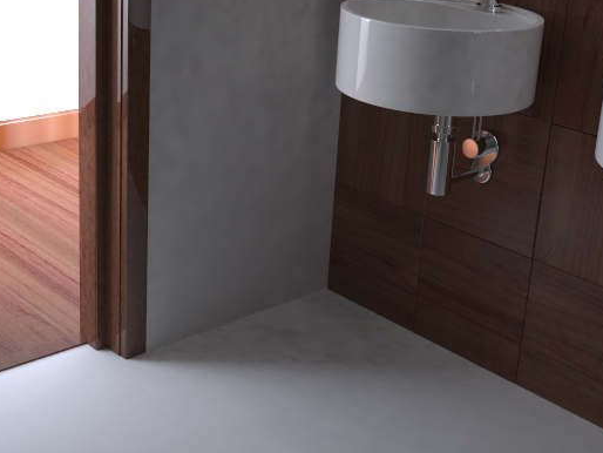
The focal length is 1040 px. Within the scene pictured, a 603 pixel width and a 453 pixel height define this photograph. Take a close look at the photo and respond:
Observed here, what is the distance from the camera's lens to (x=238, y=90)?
245 cm

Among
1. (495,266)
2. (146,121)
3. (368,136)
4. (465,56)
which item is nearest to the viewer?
(465,56)

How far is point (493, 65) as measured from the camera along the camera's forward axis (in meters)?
1.98

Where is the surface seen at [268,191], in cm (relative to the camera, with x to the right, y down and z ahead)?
(-8, -9, 262)

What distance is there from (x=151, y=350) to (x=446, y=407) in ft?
2.32

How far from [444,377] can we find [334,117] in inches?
28.1

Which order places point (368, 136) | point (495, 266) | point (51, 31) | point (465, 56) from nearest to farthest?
point (465, 56), point (495, 266), point (368, 136), point (51, 31)

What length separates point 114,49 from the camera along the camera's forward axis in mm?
2224

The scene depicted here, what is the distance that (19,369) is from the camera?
2.39 m

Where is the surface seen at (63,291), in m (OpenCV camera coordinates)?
(-0.63, 0.17, 2.77)

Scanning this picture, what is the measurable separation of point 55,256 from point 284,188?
76 centimetres

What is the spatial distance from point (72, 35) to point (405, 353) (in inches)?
79.4

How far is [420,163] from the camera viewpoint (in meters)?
2.54

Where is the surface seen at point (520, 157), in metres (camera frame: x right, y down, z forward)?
(0.48, -0.15, 2.32)

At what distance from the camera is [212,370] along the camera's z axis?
8.03 ft

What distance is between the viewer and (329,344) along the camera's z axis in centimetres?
260

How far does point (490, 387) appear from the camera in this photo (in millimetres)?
2459

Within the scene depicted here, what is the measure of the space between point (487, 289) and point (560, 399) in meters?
0.29

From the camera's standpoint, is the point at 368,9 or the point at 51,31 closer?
the point at 368,9

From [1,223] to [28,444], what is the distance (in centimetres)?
120

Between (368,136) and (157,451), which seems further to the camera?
(368,136)

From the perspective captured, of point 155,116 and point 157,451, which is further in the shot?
point 155,116

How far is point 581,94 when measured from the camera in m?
2.17
